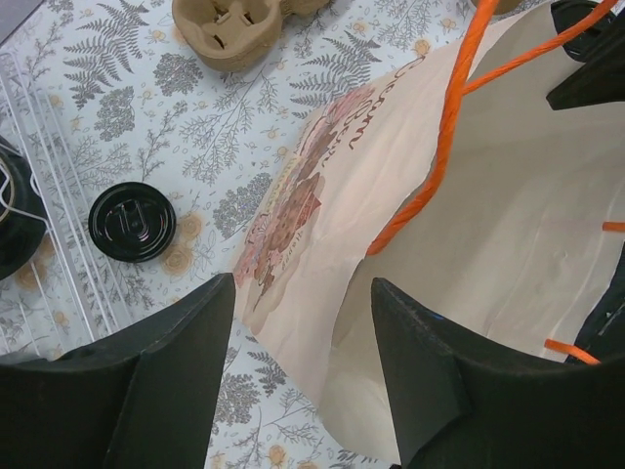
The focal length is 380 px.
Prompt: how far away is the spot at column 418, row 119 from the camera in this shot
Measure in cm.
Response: ~17.8 centimetres

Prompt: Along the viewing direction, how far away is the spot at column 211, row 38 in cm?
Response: ~42.7 centimetres

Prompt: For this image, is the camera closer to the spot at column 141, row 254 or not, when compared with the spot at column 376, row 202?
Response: No

